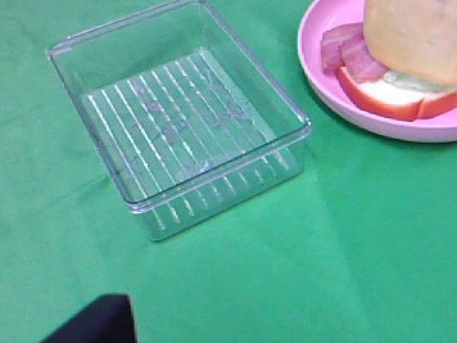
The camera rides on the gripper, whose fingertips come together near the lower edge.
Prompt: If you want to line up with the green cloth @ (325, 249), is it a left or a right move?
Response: right

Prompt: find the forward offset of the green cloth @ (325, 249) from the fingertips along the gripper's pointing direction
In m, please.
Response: roughly 0.273 metres

